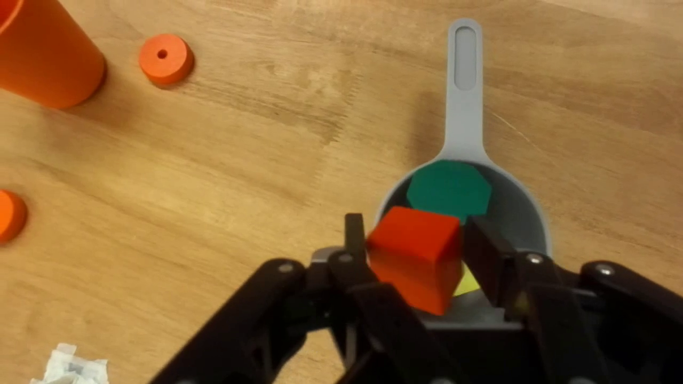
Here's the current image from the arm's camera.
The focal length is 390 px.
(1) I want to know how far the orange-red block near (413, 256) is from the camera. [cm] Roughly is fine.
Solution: 15
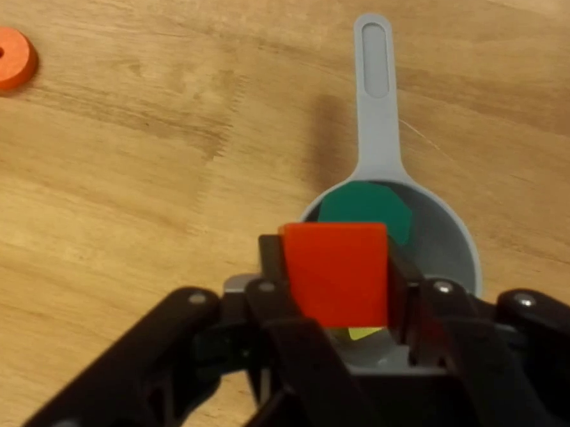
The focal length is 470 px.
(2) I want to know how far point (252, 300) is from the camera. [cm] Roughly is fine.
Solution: 12
